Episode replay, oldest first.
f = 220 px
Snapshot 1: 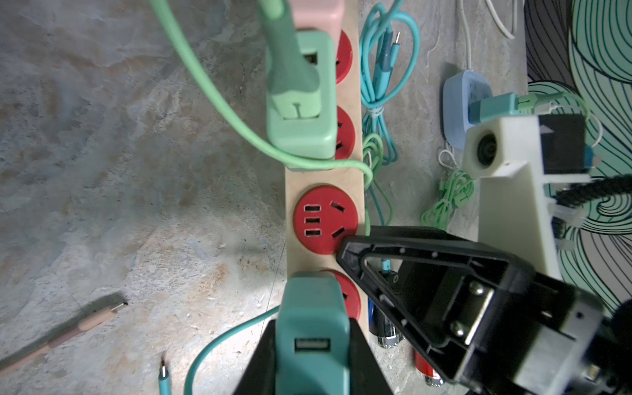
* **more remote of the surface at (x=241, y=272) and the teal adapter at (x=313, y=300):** The surface at (x=241, y=272)
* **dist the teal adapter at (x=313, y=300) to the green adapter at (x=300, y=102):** 6.7 centimeters
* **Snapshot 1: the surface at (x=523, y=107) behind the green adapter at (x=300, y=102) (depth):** 18.7 centimeters
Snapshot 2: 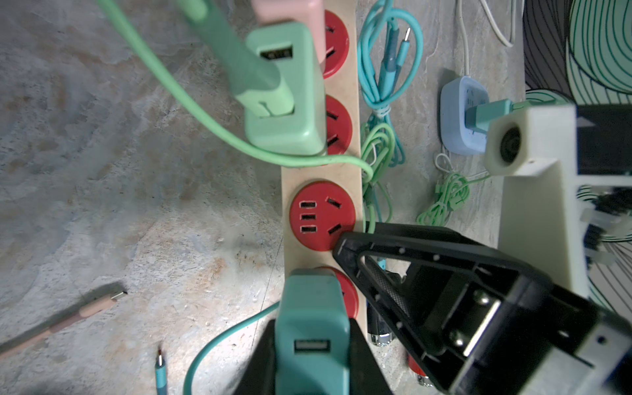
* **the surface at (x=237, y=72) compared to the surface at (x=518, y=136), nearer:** The surface at (x=237, y=72)
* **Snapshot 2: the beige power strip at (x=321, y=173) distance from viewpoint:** 12.4 centimeters
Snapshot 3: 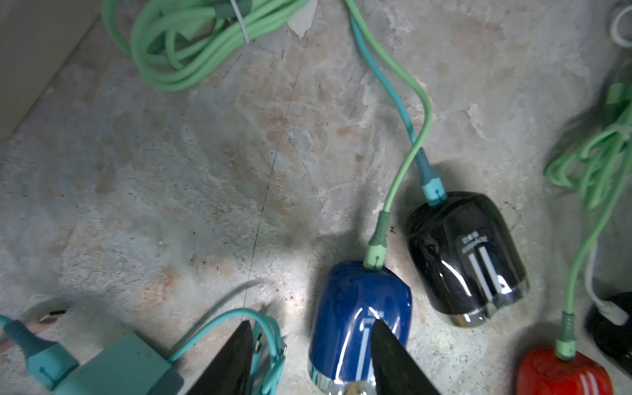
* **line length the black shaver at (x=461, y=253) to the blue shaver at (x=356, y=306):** 6.5 centimeters
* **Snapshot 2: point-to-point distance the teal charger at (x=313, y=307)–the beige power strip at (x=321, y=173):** 6.8 centimeters
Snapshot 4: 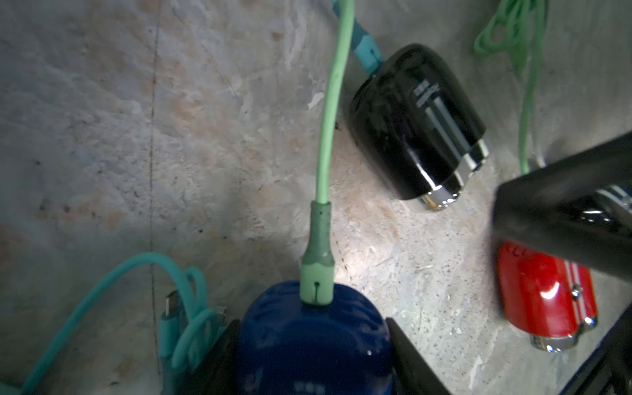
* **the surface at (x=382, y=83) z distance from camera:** 10.3 centimeters
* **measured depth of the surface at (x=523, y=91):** 16.3 centimeters
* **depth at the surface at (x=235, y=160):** 10.3 centimeters
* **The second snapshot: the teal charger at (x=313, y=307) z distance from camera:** 7.9 centimeters
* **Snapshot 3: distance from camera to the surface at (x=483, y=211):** 12.5 centimeters
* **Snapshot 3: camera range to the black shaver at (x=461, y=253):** 12.4 centimeters
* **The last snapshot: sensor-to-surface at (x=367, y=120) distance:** 10.6 centimeters
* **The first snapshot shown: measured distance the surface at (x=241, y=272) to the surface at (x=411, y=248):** 13.4 centimeters
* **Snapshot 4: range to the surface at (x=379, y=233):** 12.9 centimeters
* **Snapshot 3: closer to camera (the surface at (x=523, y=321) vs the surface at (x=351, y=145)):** The surface at (x=351, y=145)
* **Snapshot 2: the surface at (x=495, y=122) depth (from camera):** 13.1 centimeters
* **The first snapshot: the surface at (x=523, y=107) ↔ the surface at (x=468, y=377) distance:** 29.2 centimeters
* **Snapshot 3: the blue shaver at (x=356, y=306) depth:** 12.4 centimeters
